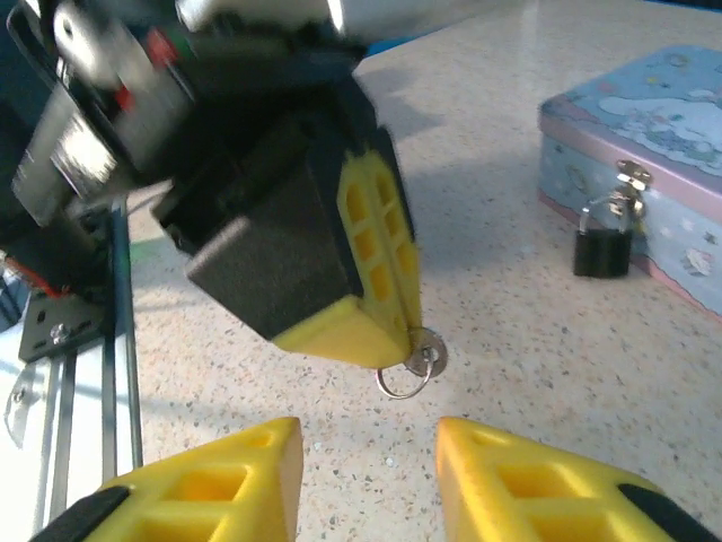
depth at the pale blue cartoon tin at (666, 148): 0.240m
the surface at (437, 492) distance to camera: 0.211m
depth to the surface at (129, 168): 0.091m
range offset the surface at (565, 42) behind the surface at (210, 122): 0.450m
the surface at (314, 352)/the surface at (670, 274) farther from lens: the surface at (670, 274)
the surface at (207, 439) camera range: 0.257m
